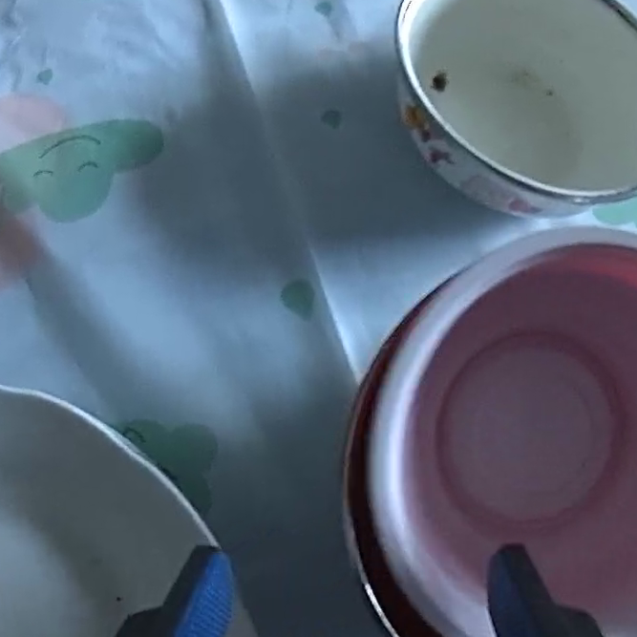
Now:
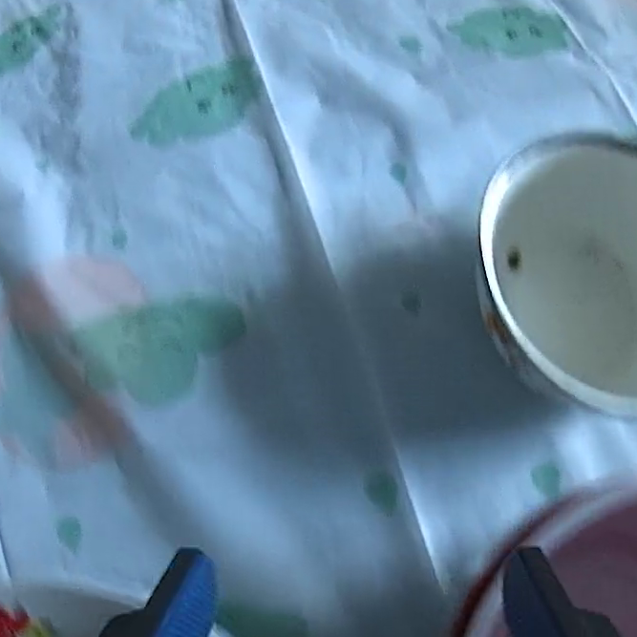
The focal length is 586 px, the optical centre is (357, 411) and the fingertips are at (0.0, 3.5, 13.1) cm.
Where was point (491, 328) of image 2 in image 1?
[410, 124]
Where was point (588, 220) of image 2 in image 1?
[517, 53]
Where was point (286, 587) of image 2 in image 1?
[195, 400]
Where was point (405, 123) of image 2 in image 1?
out of view
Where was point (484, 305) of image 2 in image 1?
[403, 103]
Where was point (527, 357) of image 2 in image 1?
[445, 144]
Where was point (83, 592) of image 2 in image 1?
out of view
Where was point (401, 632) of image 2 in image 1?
[318, 447]
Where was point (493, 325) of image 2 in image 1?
[412, 120]
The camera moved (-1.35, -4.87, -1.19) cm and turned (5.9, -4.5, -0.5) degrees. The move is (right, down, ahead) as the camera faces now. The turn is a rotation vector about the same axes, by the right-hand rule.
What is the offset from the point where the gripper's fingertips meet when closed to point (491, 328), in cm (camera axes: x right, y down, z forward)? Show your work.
Same point in image 1: (410, 124)
Lens distortion: too large to triangulate
Depth ~ 20.0 cm
Right of the camera = (x - centre x) * depth / focal length = (491 - 357) * 20.0 / 586 = 4.6 cm
Down from the camera = (y - centre y) * depth / focal length = (328 - 411) * 20.0 / 586 = -2.8 cm
From the fingertips = (right, down, depth) - fingertips = (4.6, -2.8, 20.0) - (0.0, 3.5, 13.1) = (4.6, -6.3, 6.9) cm
Between the fingers? no
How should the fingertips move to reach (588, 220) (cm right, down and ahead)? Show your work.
Same point in image 1: (517, 53)
Lens distortion: too large to triangulate
Depth ~ 22.6 cm
Right of the camera ~ 9.9 cm
Down from the camera ~ -8.2 cm
From the fingertips = (right, down, depth) - fingertips = (9.9, -8.2, 22.6) - (0.0, 3.5, 13.1) = (9.9, -11.7, 9.5) cm
Between the fingers? no
